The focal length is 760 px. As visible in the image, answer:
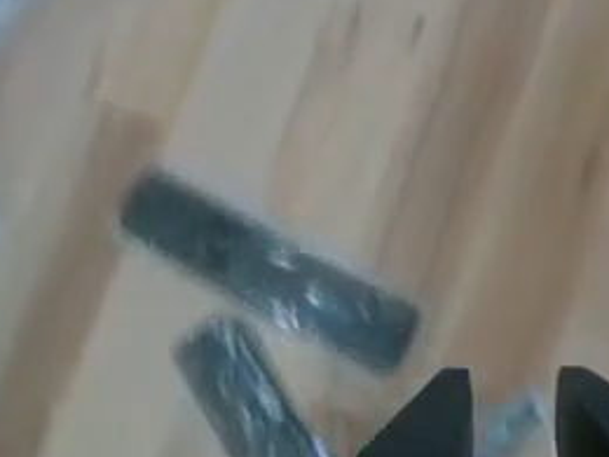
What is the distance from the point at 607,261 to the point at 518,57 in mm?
92

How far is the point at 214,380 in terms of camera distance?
0.304 meters

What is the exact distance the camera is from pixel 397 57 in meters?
0.316

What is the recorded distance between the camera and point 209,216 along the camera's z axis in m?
0.319

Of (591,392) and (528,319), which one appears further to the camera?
(528,319)

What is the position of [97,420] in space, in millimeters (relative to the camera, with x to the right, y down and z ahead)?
(-78, 75, 311)

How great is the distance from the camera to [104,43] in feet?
1.127

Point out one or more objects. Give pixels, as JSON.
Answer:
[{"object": "small clear packet", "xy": [509, 418]}]

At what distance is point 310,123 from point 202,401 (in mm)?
119

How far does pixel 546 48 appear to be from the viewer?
0.998 ft

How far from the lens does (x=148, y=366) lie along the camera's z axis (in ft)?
1.021

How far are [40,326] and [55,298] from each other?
0.48 inches

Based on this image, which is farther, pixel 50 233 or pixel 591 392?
pixel 50 233

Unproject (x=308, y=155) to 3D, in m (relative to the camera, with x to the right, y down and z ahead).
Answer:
(0.003, -0.029, 0.316)

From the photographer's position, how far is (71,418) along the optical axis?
1.029ft

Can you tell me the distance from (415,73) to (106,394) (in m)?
0.177

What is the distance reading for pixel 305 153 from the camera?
0.316 m
